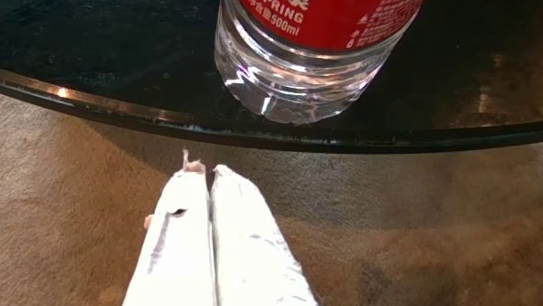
**Along the viewing direction, how far away is the spot at pixel column 456, row 14?
A. 23.8 in B. 11.1 in**
B

**Compared with the spot at pixel column 97, row 253, is the spot at pixel column 212, row 82 closer to the camera?
A. Yes B. No**
A

**Need the farther of the spot at pixel column 379, row 266 and the spot at pixel column 211, row 111 from the camera.
A. the spot at pixel column 379, row 266 B. the spot at pixel column 211, row 111**
A

